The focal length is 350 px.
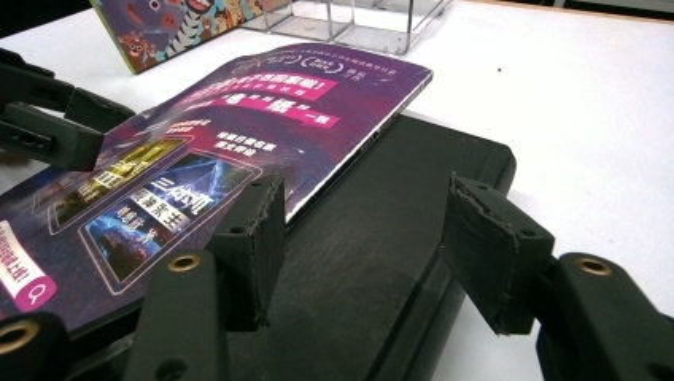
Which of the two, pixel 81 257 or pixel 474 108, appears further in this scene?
pixel 474 108

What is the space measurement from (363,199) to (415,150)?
0.04 m

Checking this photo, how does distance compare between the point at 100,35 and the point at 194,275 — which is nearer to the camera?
the point at 194,275

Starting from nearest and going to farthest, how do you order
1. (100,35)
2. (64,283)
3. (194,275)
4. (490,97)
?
(194,275), (64,283), (490,97), (100,35)

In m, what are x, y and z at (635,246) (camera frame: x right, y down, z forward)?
(0.143, 0.027, 0.164)

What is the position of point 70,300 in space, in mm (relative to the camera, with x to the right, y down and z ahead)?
(-88, 37, 113)

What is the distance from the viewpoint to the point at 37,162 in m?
0.24

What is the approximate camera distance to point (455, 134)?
171 millimetres

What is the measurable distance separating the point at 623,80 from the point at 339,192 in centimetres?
26.5

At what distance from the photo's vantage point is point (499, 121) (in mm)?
240

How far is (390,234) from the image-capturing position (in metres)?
0.13

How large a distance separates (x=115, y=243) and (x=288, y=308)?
71 millimetres

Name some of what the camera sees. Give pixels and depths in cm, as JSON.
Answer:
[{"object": "black book", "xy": [382, 262], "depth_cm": 12.4}]

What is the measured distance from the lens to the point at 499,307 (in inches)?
2.94

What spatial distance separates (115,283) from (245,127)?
0.09 meters

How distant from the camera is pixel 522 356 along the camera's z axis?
0.441ft

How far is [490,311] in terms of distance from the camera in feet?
0.26

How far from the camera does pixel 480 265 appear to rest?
0.08 m
